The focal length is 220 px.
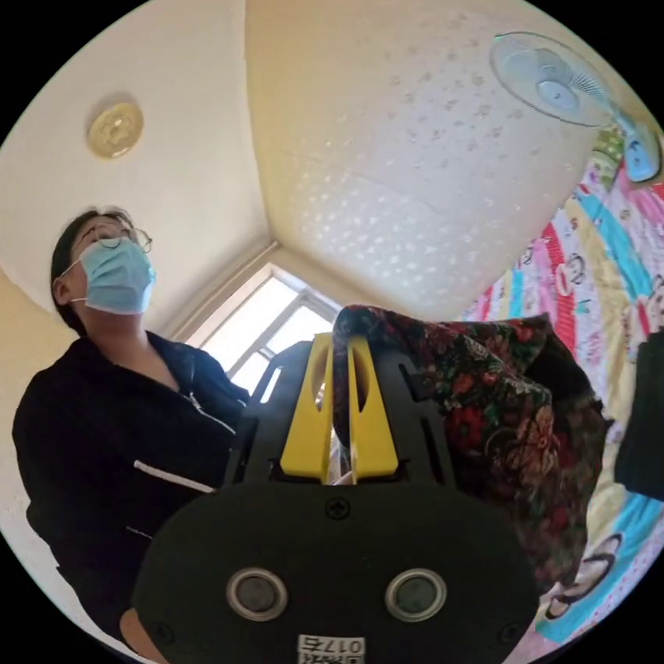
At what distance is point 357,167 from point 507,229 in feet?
3.313

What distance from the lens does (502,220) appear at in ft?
2.979

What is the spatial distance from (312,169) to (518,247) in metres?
1.510

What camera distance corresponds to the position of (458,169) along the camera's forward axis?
0.861 meters

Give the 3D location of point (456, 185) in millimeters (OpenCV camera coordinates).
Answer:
(695, -838, 938)

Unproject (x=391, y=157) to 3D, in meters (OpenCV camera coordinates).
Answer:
(0.346, -1.048, 1.022)

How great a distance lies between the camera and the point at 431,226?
1258mm

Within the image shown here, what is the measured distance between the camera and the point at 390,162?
1053 mm

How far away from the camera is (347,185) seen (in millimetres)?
1353

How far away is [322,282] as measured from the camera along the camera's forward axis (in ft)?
7.854

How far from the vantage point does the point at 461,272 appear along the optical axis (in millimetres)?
1374

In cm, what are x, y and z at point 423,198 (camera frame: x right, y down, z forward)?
(56.2, -83.5, 113.7)

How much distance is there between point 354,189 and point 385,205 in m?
0.255

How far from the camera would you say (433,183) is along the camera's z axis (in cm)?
101.7

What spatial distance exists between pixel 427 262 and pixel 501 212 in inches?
26.97

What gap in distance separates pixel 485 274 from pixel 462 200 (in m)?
0.539

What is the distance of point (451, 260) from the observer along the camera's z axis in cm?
135.5

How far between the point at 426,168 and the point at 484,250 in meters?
0.625
